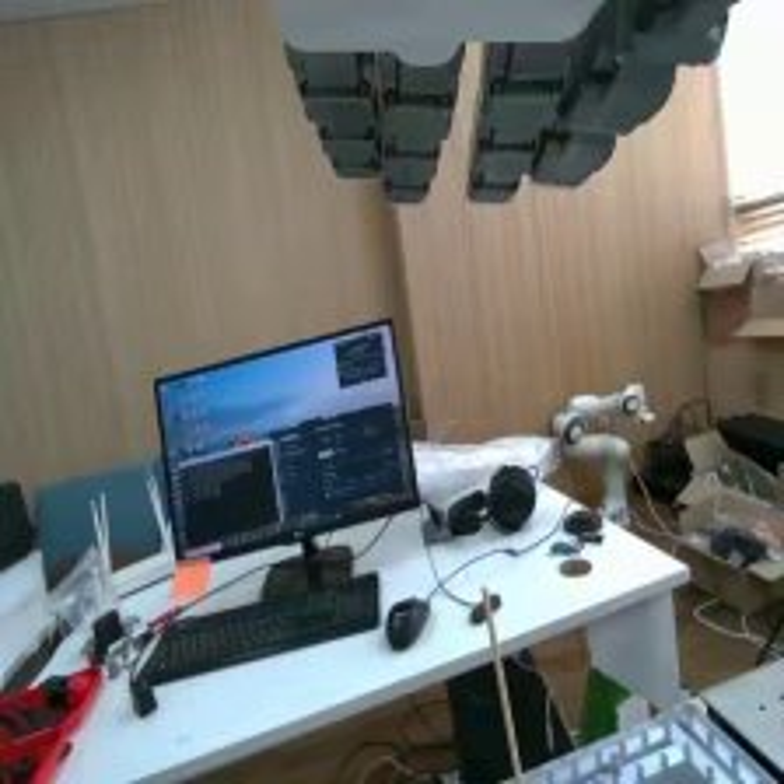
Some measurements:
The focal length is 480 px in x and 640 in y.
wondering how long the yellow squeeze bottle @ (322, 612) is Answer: I don't see any yellow squeeze bottle in this image.
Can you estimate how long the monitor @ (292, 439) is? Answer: ~0.541 m
